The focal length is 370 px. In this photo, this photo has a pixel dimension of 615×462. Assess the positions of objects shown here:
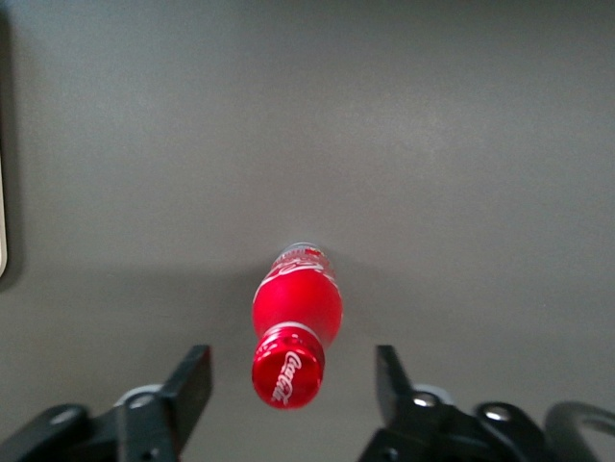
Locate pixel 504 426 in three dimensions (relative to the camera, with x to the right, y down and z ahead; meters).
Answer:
(0.046, 0.047, 0.088)

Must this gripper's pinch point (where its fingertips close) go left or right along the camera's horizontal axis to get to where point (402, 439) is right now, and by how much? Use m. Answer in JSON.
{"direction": "right", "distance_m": 0.029}

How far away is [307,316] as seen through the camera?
6.93 inches

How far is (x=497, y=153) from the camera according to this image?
0.31 metres

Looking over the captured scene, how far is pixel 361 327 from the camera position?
0.32m

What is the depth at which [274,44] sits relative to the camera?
0.31m

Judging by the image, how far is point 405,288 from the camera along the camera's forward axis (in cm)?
32.2

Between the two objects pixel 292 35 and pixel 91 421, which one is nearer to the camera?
pixel 91 421

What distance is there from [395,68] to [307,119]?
0.08m

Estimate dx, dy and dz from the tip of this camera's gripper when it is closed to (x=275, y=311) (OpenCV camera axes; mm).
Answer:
(-8, -14, 26)

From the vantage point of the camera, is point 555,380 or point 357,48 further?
point 555,380

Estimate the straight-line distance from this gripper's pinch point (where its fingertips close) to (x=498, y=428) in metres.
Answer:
0.09

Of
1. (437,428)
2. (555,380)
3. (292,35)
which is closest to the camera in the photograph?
(437,428)

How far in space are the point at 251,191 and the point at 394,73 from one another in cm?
15.5

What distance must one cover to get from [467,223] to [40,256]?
37.1 centimetres

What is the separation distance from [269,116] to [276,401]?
0.23 m

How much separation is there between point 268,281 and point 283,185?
0.12 m

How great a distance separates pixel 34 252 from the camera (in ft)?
1.04

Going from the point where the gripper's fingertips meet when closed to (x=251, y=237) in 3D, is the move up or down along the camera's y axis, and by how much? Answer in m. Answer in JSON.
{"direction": "up", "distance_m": 0.048}

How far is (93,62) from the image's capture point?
1.004 feet

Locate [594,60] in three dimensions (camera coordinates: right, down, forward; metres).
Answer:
(0.237, -0.144, 0.308)

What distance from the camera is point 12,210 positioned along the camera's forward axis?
315mm

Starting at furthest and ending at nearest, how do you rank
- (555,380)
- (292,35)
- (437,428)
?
(555,380) > (292,35) > (437,428)

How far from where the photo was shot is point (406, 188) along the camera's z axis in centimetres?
31.5

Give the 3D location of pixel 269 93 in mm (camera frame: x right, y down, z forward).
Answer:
(-35, -115, 309)

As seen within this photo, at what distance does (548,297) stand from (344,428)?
0.21 metres
